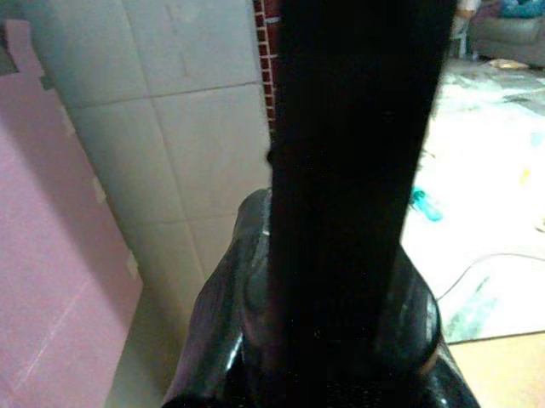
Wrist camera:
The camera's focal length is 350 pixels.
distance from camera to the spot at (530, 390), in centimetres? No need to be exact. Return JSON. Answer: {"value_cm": 83}
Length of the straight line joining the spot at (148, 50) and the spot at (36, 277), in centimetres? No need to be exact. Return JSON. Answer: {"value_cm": 37}
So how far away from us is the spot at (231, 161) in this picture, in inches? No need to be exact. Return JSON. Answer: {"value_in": 25}
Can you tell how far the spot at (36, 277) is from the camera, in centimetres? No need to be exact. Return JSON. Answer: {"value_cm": 35}
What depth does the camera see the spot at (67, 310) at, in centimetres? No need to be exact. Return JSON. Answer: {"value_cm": 39}
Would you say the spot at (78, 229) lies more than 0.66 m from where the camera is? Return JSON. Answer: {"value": false}
